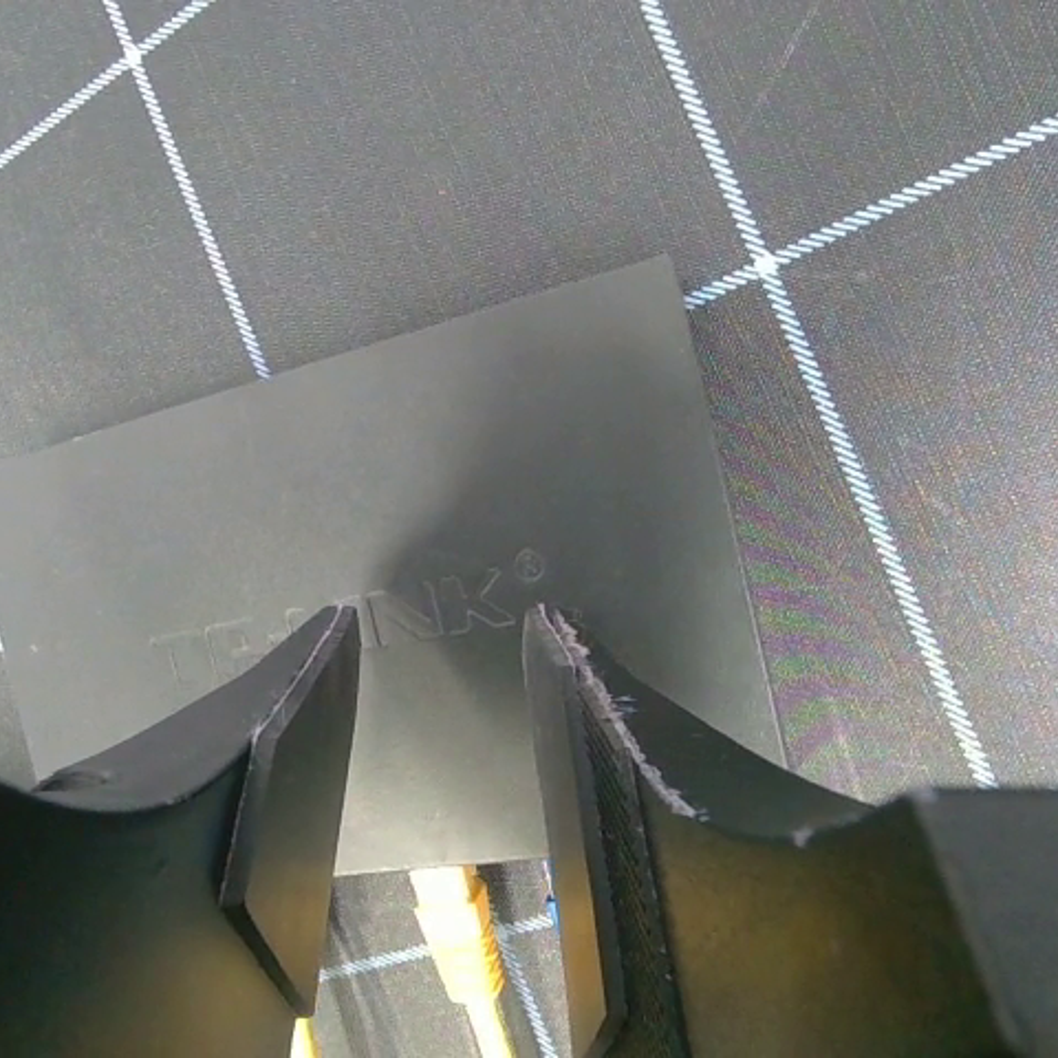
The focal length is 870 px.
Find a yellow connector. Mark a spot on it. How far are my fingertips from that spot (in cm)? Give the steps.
Where the fingertips would meet: at (441, 632), depth ~ 14.9 cm
Yellow connector: at (450, 913), depth ~ 17.9 cm
Forward = object depth - fingertip depth = 17.9 - 14.9 = 3.0 cm
Right of the fingertips ~ 0.1 cm
Down from the fingertips ~ 6.2 cm
Straight-line distance = sqrt(forward**2 + right**2 + down**2) = sqrt(3.0**2 + 0.1**2 + 6.2**2) = 6.9 cm
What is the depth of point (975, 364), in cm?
14.9
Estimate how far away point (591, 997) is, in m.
0.091
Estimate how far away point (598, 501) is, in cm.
14.8
